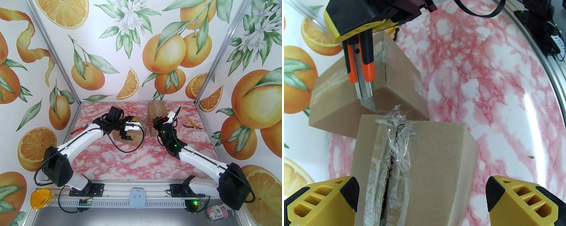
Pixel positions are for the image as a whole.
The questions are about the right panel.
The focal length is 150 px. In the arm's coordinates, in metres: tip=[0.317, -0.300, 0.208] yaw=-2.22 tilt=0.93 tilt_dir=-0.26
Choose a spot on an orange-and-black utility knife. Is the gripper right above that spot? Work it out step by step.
Orange-and-black utility knife: at (362, 66)
Where the gripper would land: (462, 170)
Offset right in the picture ≈ -0.049 m
Offset up in the picture ≈ 0.102 m
Picture right, in the arm's axes = (cos(yaw), sin(yaw)) = (cos(-2.22), sin(-2.22)) = (-0.605, -0.797)
Picture up, in the arm's axes = (-sin(yaw), cos(yaw)) = (0.797, -0.605)
Move = offset right · picture right + offset up · picture up = -0.049 · (-0.605, -0.797) + 0.102 · (0.797, -0.605) = (0.111, -0.023) m
Goal = tip + move = (0.317, -0.300) + (0.111, -0.023) = (0.428, -0.323) m
Length of the move = √(0.111² + (-0.023)²) = 0.113 m
Lined up (within 0.02 m)? 0.113 ≥ 0.02, so no
